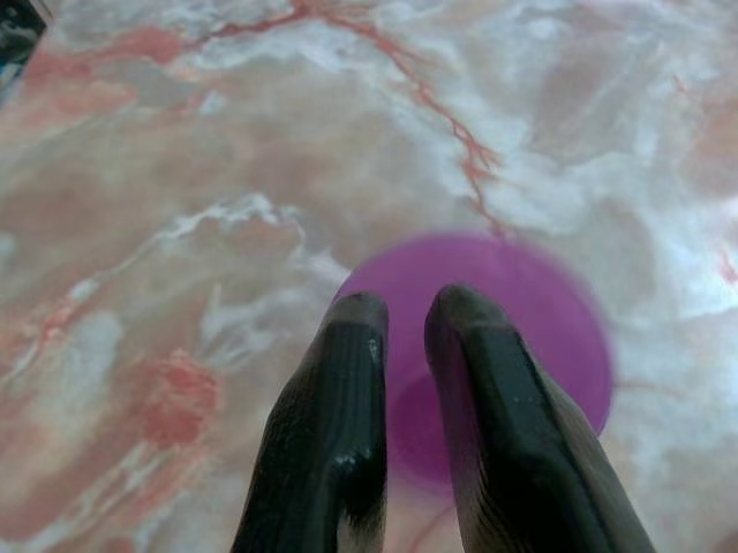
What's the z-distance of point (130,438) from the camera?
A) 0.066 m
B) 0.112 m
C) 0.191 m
C
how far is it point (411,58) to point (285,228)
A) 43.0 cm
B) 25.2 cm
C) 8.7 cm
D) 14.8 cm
D
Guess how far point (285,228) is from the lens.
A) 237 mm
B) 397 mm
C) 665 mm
A
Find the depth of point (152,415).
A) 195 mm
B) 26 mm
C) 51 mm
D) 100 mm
A
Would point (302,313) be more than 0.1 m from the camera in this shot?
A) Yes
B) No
A
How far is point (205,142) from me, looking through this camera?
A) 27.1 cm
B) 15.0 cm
A
